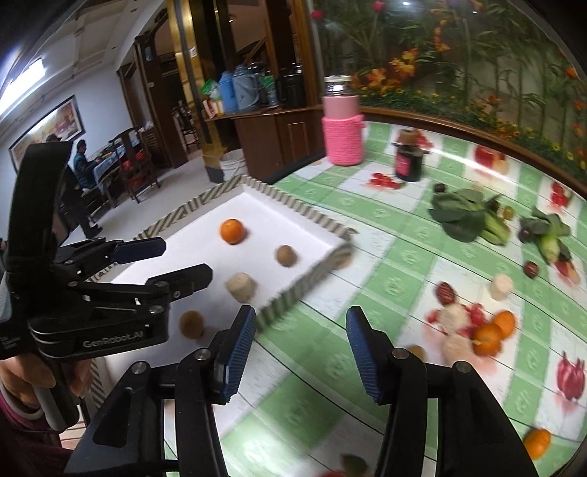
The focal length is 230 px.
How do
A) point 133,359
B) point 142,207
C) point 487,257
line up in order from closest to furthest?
point 133,359 < point 487,257 < point 142,207

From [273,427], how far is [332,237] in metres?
0.200

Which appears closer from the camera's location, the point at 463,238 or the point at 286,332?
the point at 286,332

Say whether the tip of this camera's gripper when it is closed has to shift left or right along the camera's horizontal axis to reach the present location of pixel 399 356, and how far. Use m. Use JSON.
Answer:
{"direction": "right", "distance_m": 0.033}

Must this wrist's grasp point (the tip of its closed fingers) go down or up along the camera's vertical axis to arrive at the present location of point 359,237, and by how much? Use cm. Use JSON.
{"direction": "up", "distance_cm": 5.5}

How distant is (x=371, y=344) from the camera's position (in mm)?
78

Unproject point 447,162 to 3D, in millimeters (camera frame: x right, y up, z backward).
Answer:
(320, 196, -385)

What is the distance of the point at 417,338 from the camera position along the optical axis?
0.565 feet

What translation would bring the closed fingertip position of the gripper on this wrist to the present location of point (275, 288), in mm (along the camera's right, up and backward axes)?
(-26, 0, -100)

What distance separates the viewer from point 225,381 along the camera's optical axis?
0.061 meters

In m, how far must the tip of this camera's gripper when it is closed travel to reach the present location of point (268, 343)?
0.082

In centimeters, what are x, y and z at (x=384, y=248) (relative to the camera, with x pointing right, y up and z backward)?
(10.0, 0.4, -25.4)

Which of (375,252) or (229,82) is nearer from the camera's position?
(375,252)

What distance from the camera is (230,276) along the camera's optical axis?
0.246 metres

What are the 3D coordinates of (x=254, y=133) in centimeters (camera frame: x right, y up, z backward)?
(-31.2, 82.6, -138.4)

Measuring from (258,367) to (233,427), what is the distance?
0.194 feet

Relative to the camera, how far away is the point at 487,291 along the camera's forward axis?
184 mm

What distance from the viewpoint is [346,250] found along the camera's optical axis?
23.6 cm

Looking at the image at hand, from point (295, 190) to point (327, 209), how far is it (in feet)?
0.273

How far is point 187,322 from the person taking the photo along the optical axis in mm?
185

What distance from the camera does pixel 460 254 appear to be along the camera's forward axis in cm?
22.9

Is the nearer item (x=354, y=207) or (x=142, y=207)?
(x=354, y=207)

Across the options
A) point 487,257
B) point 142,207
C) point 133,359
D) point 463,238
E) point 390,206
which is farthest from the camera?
point 142,207

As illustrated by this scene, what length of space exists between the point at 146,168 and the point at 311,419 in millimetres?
3416

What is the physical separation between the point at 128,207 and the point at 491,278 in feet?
11.124

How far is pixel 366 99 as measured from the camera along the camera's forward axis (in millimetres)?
994

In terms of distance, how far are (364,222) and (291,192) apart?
143mm
